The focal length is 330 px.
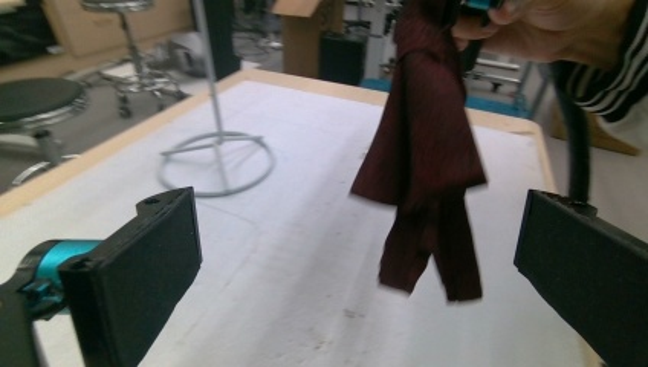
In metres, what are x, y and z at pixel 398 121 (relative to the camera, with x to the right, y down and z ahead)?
(0.025, -0.021, 0.113)

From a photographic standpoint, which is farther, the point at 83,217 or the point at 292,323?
the point at 83,217

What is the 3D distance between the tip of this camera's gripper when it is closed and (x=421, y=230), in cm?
2.7

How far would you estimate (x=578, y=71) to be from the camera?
9.59 inches

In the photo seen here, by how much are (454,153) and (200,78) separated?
2414mm

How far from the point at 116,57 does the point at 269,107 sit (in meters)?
2.65

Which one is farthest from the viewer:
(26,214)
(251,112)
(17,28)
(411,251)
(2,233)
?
(17,28)

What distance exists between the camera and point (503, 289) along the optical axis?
10.93 inches

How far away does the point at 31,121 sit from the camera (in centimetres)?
92.3

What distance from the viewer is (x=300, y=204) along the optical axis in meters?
0.35

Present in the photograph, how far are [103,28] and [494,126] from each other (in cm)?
281.8

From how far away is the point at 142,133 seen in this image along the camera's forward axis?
1.612 feet

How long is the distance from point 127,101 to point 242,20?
5.647 ft

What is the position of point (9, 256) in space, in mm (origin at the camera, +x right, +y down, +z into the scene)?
(-273, 63, 287)

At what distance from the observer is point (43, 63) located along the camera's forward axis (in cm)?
216.1

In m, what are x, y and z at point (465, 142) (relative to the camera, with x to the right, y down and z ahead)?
(0.041, -0.012, 0.096)

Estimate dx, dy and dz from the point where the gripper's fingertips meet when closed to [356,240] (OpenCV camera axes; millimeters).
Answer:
(21, 47, 201)

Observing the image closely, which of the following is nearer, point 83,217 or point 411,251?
point 411,251

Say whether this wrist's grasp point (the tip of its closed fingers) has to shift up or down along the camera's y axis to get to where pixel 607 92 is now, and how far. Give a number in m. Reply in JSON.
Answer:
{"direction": "up", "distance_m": 0.073}

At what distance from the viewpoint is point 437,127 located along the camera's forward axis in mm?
100

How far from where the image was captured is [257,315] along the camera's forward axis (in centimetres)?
25.0

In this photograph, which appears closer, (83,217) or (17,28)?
(83,217)

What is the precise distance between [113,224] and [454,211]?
1.061ft

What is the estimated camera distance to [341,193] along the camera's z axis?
0.37 metres

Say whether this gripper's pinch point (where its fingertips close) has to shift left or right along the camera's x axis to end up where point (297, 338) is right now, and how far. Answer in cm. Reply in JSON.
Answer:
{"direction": "left", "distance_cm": 2.9}

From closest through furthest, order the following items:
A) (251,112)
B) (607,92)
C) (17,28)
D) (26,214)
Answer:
(607,92)
(26,214)
(251,112)
(17,28)

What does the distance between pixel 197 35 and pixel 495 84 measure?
2204 mm
